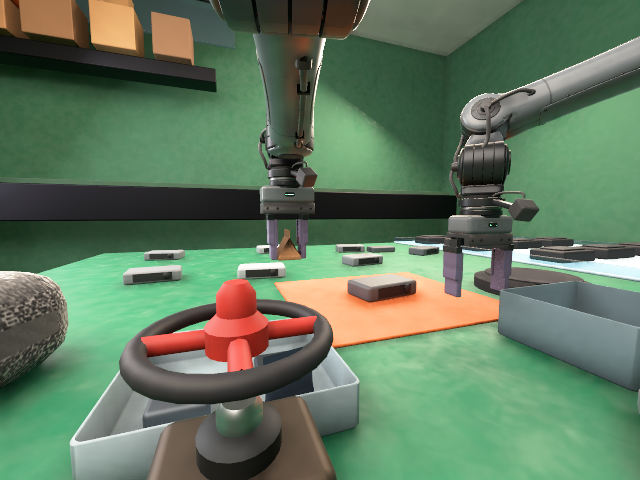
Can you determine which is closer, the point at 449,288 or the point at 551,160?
the point at 449,288

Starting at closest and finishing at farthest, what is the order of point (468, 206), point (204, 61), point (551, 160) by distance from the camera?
point (468, 206) < point (551, 160) < point (204, 61)

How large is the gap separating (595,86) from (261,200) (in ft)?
1.731

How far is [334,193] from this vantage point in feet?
7.479

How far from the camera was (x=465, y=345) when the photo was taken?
419 millimetres

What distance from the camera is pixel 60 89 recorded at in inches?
76.93

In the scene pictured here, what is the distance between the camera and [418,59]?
2861 mm

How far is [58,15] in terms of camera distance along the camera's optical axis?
1.637m

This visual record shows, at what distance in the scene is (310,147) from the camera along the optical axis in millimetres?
416

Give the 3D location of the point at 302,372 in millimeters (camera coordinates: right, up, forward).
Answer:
(-7, -52, 108)

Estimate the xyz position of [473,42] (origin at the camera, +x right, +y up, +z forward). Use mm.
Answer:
(1482, 1907, 2645)

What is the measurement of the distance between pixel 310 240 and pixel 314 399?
7.913ft

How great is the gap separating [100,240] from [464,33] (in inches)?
144.20

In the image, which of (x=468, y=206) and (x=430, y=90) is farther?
(x=430, y=90)

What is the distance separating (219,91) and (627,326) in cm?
266.2

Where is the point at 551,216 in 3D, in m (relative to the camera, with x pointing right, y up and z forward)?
(1.735, 0.176, 2.053)

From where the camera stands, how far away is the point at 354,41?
262.3cm

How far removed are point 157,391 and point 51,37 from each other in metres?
2.538

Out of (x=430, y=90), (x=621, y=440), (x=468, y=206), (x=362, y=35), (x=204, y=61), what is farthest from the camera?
(x=430, y=90)

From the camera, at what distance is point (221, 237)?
7.815 ft

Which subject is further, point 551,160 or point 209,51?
point 209,51

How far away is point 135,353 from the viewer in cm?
11.4

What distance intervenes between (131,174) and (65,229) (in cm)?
60.9
